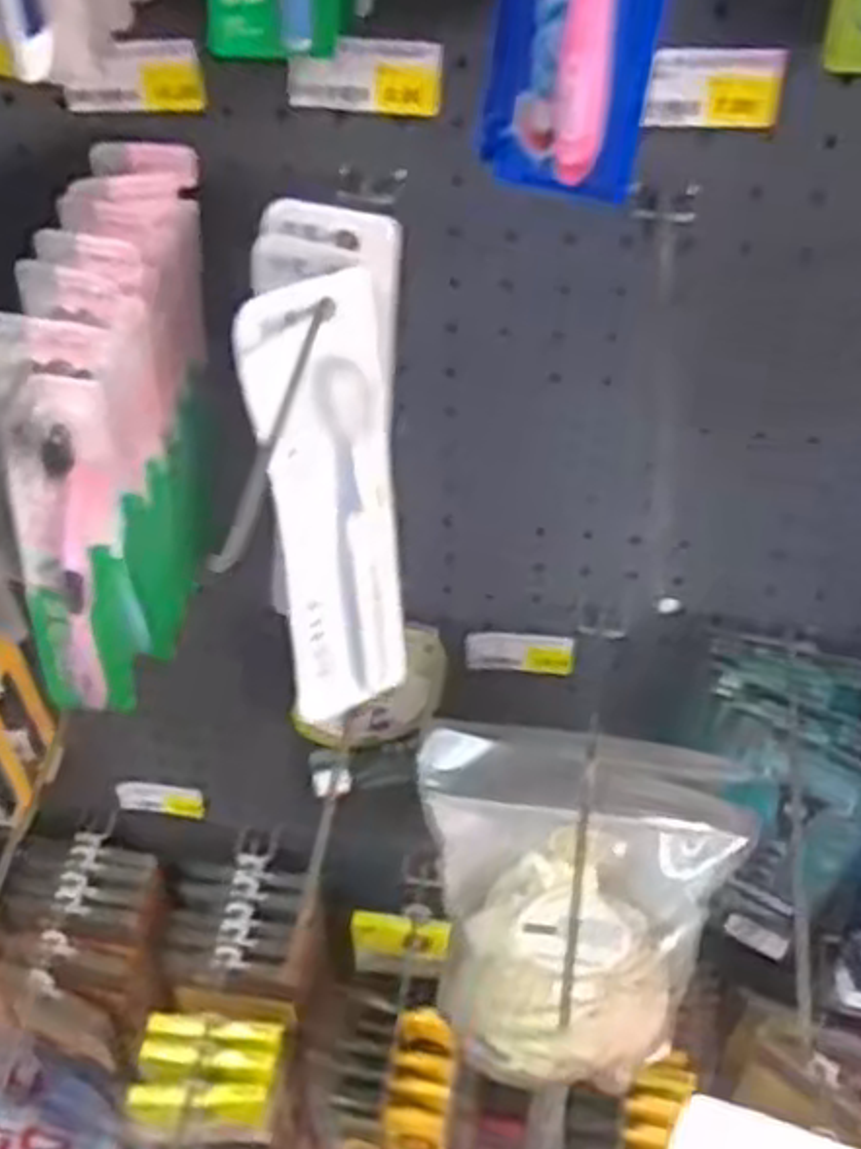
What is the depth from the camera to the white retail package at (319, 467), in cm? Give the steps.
Opposite edges: (298, 281), (373, 701)
True size across the view: about 18.6 cm
Apparent size = sqrt((373 - 298)^2 + (701 - 281)^2) = 427 px
Focal length: about 1260 px
Depth = focal length * true size / apparent size = 1260 * 18.6 / 427 = 54.9 cm
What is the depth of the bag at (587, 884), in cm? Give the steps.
Opposite edges: (612, 736), (612, 1093)
True size across the view: about 18.9 cm
Apparent size = 1093 - 736 = 357 px
Depth = focal length * true size / apparent size = 1260 * 18.9 / 357 = 66.7 cm
